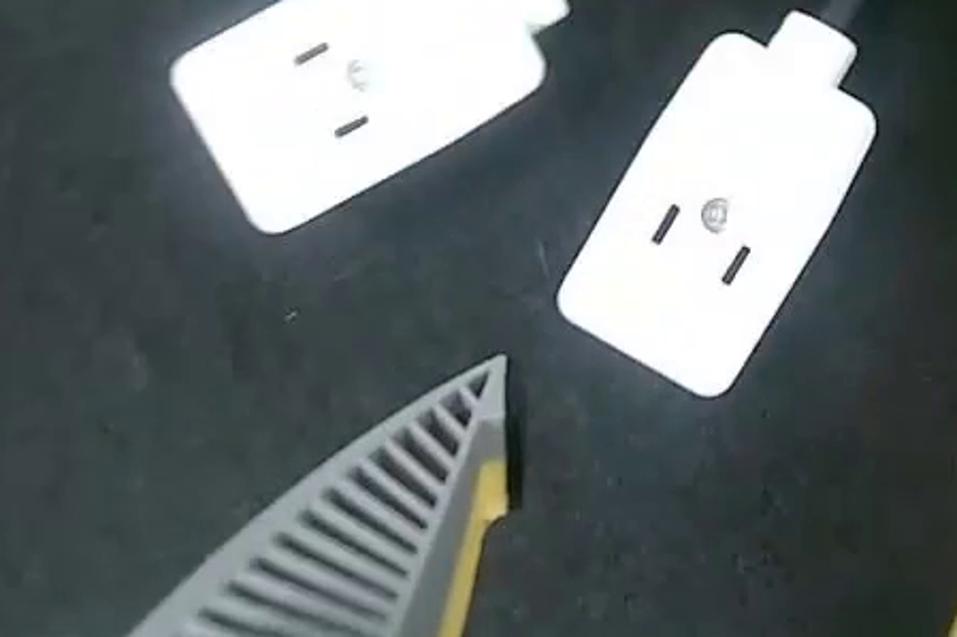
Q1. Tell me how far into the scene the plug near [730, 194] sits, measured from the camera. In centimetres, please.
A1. 13.9 cm.

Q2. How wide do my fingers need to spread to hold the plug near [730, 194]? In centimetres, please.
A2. 2.9 cm.

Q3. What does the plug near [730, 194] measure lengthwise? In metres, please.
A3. 0.055 m.

